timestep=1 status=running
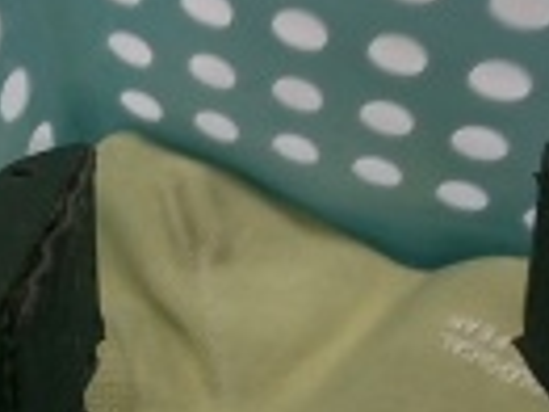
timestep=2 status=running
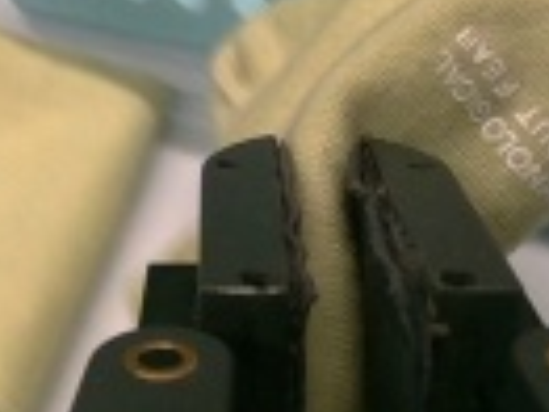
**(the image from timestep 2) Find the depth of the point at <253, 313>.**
Approximately 7.7 cm

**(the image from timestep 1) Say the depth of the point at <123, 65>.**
Approximately 15.8 cm

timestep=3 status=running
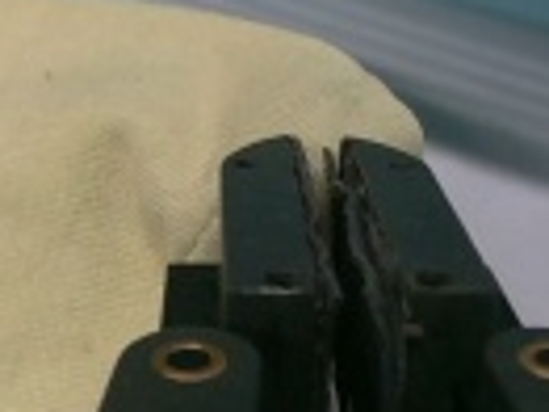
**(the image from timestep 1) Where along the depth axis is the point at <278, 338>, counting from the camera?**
Approximately 16.0 cm

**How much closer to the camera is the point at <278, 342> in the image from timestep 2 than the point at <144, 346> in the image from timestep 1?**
7.9 cm

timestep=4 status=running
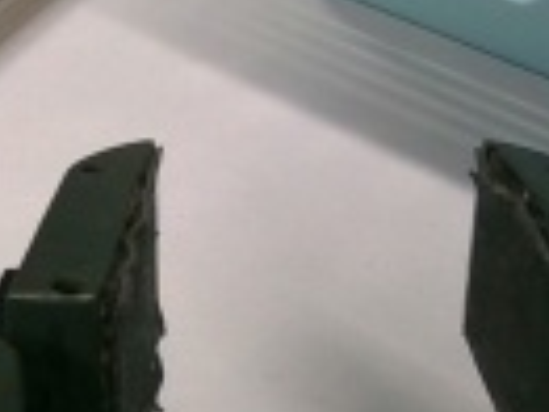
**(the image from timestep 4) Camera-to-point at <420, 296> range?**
Approximately 14.1 cm

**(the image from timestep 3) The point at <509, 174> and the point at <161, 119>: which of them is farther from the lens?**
The point at <509, 174>

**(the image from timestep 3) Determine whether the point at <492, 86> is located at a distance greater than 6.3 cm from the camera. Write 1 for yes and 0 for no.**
1

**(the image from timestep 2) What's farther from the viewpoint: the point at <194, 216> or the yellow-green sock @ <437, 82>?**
The point at <194, 216>

